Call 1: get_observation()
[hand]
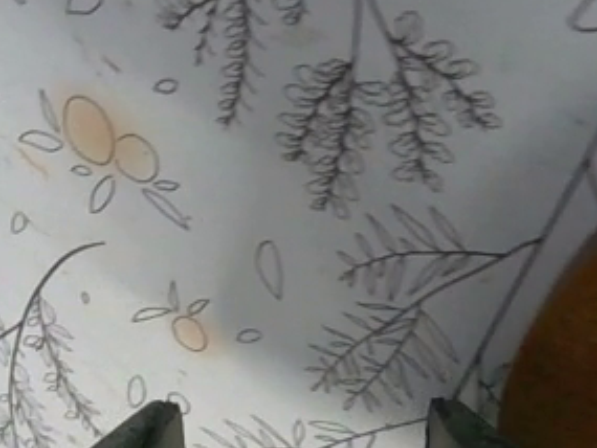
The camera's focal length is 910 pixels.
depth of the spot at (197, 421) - 18.6 centimeters.
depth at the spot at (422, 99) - 12.0 centimeters.
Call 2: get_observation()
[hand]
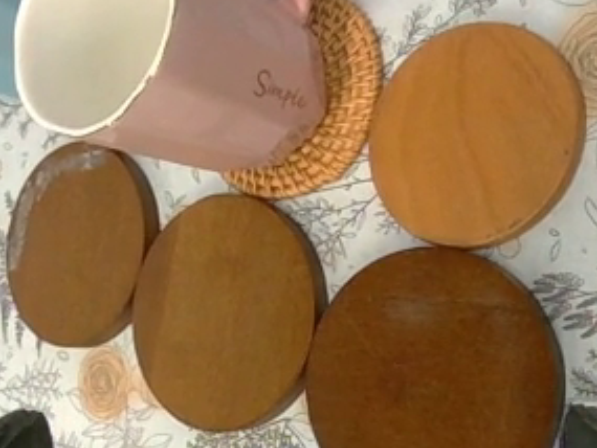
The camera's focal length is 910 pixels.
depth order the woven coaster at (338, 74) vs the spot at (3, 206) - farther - The spot at (3, 206).
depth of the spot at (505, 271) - 34.5 centimeters.
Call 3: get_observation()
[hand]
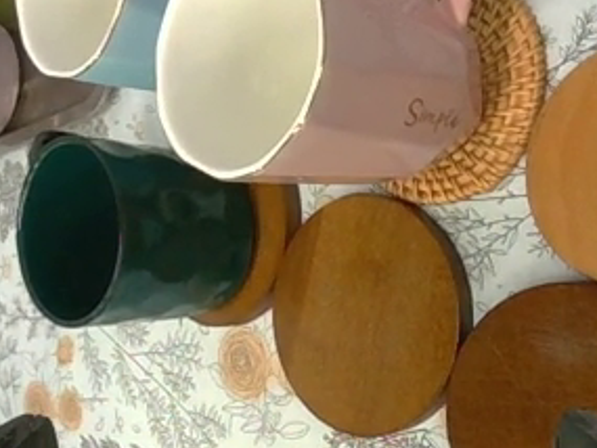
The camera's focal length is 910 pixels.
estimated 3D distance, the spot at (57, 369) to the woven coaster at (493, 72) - 37.1 centimeters.
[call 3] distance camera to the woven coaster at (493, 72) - 37.0 centimeters.
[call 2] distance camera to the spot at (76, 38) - 35.4 centimeters.
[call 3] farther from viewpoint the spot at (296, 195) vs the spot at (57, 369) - The spot at (57, 369).
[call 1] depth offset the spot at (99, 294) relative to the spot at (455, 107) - 6.2 centimeters.
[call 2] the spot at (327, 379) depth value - 37.7 centimeters.
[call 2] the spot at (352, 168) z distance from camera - 39.8 centimeters.
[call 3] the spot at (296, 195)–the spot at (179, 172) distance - 6.0 centimeters.
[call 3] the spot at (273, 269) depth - 44.8 centimeters.
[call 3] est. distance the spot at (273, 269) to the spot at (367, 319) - 6.4 centimeters.
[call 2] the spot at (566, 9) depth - 35.2 centimeters.
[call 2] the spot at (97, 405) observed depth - 47.1 centimeters.
